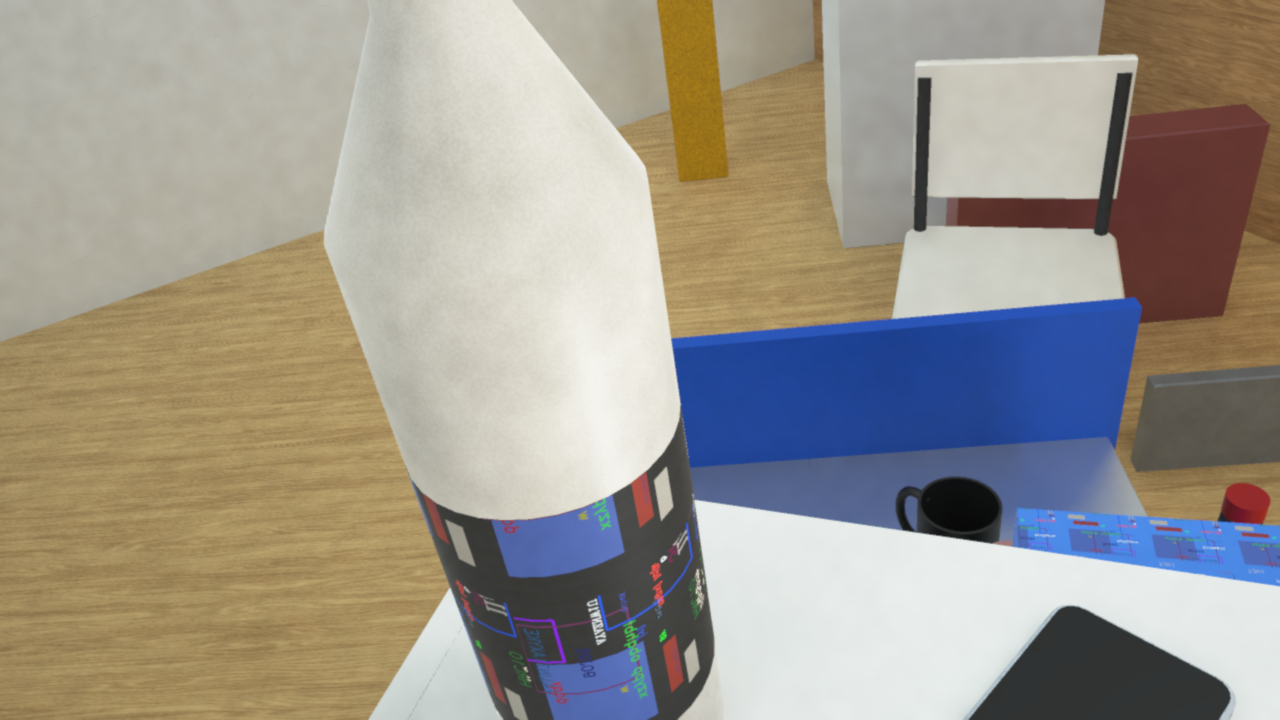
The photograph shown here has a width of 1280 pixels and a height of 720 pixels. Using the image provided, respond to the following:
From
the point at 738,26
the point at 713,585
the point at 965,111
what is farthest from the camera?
the point at 738,26

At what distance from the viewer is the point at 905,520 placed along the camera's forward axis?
104.8 cm

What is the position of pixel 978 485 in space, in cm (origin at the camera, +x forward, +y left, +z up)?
(98.8, -33.4, -12.4)

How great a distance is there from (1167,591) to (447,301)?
0.338 metres

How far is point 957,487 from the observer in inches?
39.48

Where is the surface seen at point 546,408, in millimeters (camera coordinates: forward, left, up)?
(259, 24, -13)

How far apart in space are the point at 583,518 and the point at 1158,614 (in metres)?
0.266

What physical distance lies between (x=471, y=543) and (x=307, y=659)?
2021mm

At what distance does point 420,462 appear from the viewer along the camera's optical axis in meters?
0.282

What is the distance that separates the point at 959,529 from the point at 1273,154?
2.352 metres

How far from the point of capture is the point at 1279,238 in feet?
9.316

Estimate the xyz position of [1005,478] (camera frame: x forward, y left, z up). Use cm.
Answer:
(113.5, -41.5, -13.4)

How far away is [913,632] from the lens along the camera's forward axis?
417 millimetres

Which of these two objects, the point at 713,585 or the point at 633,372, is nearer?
the point at 633,372

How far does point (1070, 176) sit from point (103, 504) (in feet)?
8.195

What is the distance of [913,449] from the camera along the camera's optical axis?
118.9 centimetres

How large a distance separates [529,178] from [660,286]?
60mm

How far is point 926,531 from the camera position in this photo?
3.165 ft

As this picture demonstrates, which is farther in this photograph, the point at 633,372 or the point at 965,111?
the point at 965,111

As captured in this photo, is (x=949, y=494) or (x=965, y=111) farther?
(x=965, y=111)

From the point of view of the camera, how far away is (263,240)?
3681 mm

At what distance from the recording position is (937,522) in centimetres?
103.1

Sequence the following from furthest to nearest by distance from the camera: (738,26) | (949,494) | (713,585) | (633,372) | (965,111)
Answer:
(738,26) > (965,111) > (949,494) > (713,585) > (633,372)
